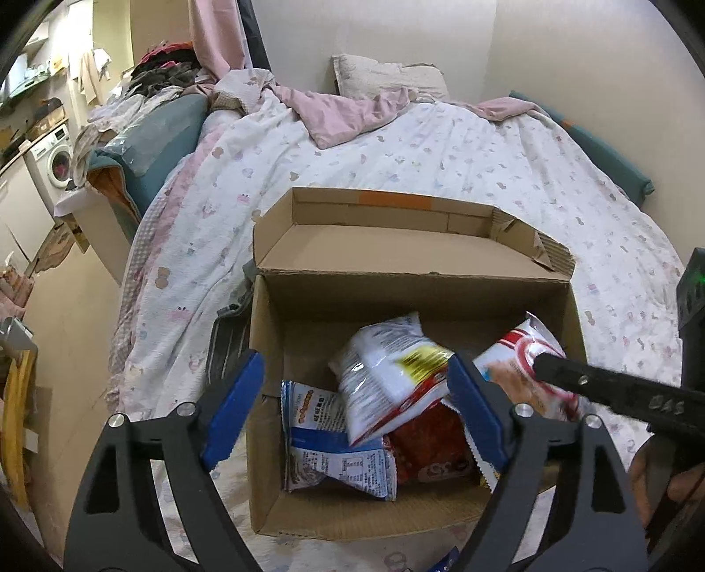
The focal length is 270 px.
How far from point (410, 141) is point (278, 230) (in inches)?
20.75

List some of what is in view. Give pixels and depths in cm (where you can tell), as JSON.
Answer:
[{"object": "patterned white bedspread", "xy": [485, 167], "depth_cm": 57.1}, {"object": "open brown cardboard box", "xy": [272, 326]}]

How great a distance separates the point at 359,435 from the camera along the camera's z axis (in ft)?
0.514

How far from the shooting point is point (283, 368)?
249 millimetres

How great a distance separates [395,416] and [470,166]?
0.599m

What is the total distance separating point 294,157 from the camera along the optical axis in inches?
20.92

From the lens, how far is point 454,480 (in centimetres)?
19.6

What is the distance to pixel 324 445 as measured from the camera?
0.580 ft

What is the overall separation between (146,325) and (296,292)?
21.4 centimetres

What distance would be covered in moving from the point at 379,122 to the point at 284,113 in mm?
264

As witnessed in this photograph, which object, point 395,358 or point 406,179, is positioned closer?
point 395,358

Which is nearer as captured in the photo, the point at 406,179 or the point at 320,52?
the point at 406,179

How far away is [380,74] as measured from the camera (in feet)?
3.543

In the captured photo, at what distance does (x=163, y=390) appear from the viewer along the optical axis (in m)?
0.235

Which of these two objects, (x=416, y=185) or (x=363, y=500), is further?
(x=416, y=185)

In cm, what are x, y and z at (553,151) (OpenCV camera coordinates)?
(71.1, -46.9, 69.3)

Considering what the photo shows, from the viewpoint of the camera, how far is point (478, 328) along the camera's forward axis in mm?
283

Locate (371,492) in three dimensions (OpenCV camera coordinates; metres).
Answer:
(0.014, 0.168, 0.169)
